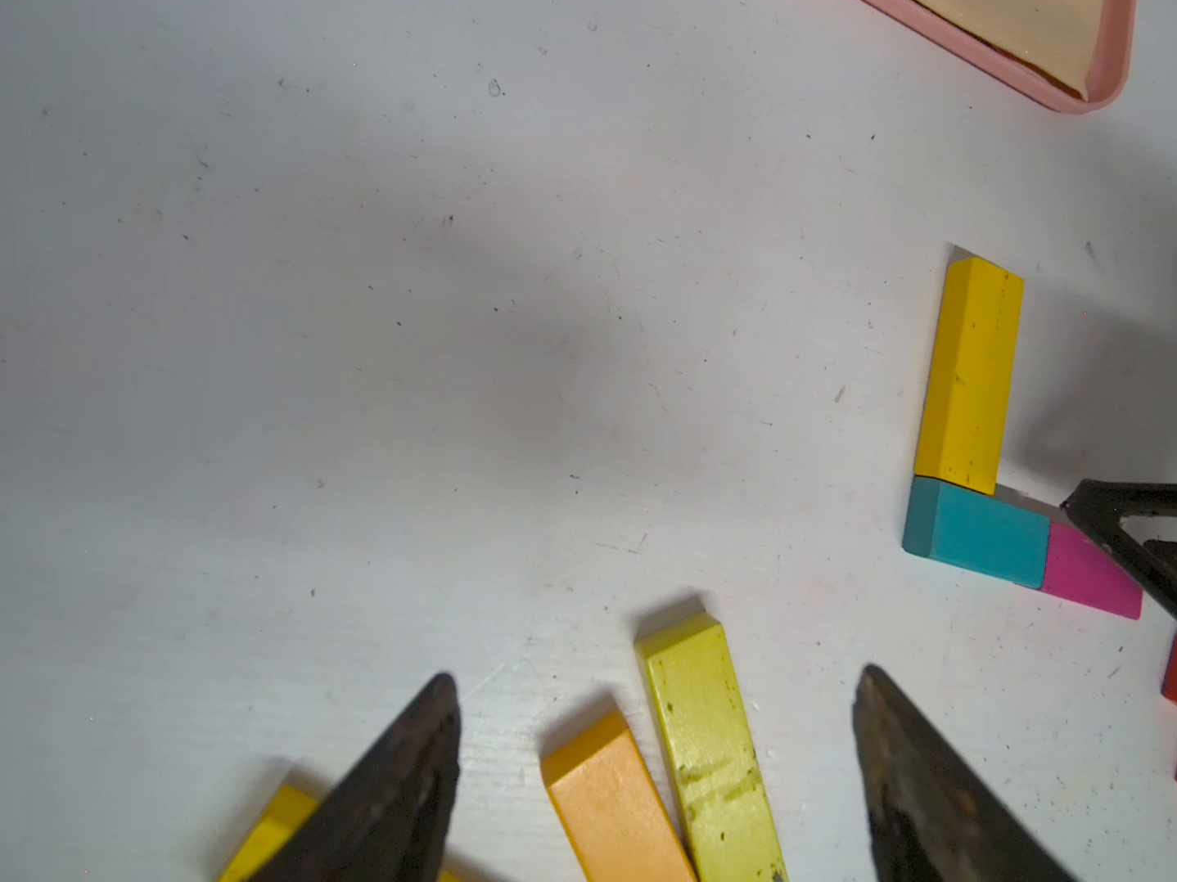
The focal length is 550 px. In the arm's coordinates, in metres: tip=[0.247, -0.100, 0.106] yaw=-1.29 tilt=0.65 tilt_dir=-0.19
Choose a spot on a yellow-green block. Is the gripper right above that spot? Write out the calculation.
Yellow-green block: pixel (706, 749)
Spot straight below the gripper: (559, 573)
Error right in the picture ~ 0.047 m
Error up in the picture ~ -0.054 m
Picture right, in the arm's axes = (cos(yaw), sin(yaw)) = (cos(-1.29), sin(-1.29)) = (0.277, -0.961)
Picture up, in the arm's axes = (-sin(yaw), cos(yaw)) = (0.961, 0.277)
Move = error right * picture right + error up * picture up = 0.047 * (0.277, -0.961) + (-0.054) * (0.961, 0.277) = (-0.039, -0.060) m
Goal = tip + move = (0.247, -0.100) + (-0.039, -0.060) = (0.208, -0.160) m
Length of the move = sqrt((-0.039)**2 + (-0.060)**2) = 0.072 m
Lined up (within 0.02 m)? 0.072 >= 0.02, so no
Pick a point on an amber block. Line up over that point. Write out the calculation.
Amber block: pixel (608, 801)
Spot straight below the gripper: (559, 573)
Error right in the picture ~ 0.014 m
Error up in the picture ~ -0.063 m
Picture right, in the arm's axes = (cos(yaw), sin(yaw)) = (cos(-1.29), sin(-1.29)) = (0.277, -0.961)
Picture up, in the arm's axes = (-sin(yaw), cos(yaw)) = (0.961, 0.277)
Move = error right * picture right + error up * picture up = 0.014 * (0.277, -0.961) + (-0.063) * (0.961, 0.277) = (-0.057, -0.031) m
Goal = tip + move = (0.247, -0.100) + (-0.057, -0.031) = (0.190, -0.131) m
Length of the move = sqrt((-0.057)**2 + (-0.031)**2) = 0.065 m
Lined up before the move (within 0.02 m)? 0.065 >= 0.02, so no
